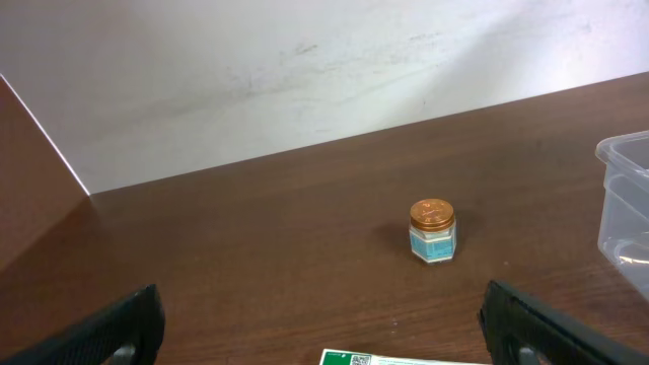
Operator: How much approach distance remains between the fingertips and the small jar at pixel (x=433, y=237)?
A: 1 inch B: 7 inches C: 2 inches D: 4 inches
Robot: B
Operator: To center the gripper on the small jar at pixel (x=433, y=237), go left or right?
A: left B: right
Robot: B
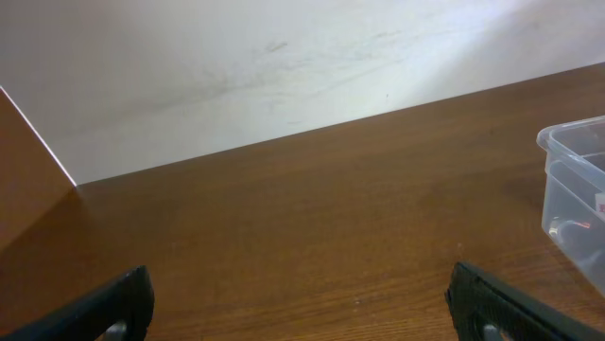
Operator: How much approach distance remains between the fingertips and the container at pixel (x=572, y=141)?
A: 7 inches B: 12 inches C: 4 inches
Robot: A
Operator: To center the gripper on the container at pixel (x=572, y=141), go left or right?
A: left B: right
Robot: B
